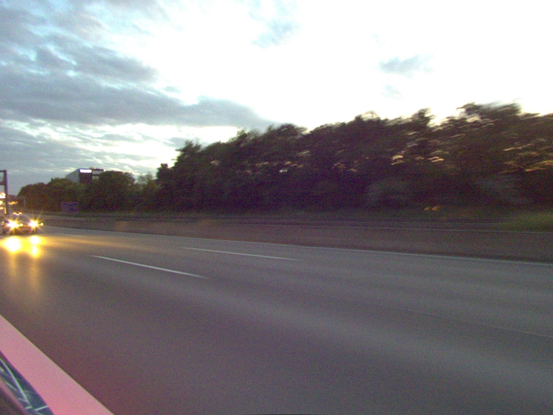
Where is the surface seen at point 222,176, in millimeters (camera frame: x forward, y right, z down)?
(71669, -11074, -6248)

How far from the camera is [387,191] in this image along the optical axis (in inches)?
1561

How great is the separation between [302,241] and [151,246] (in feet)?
22.9

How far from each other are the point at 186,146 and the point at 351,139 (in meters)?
44.6

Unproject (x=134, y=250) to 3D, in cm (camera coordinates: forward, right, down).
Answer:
(1413, -572, 169)

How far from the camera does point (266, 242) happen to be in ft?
56.6

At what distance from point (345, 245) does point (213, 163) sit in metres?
57.9

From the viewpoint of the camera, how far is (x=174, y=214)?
224 ft

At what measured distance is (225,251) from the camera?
13392 millimetres

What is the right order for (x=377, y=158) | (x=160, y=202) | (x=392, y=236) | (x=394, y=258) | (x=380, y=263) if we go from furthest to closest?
1. (x=160, y=202)
2. (x=377, y=158)
3. (x=392, y=236)
4. (x=394, y=258)
5. (x=380, y=263)

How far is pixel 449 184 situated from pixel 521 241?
2836 centimetres

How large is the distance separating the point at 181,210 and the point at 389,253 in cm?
6203

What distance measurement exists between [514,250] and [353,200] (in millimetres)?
32719

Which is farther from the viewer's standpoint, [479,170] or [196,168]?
[196,168]

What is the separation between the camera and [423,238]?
1226 centimetres

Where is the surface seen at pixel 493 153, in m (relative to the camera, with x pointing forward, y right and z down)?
(34.32, 22.02, -5.30)

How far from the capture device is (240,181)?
186ft

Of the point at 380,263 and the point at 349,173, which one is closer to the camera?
the point at 380,263

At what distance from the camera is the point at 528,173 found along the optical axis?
31.7 meters

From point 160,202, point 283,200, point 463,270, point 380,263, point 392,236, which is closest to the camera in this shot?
point 463,270

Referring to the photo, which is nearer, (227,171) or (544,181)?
(544,181)

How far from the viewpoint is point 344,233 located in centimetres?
1448

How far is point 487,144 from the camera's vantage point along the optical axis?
34.7 metres
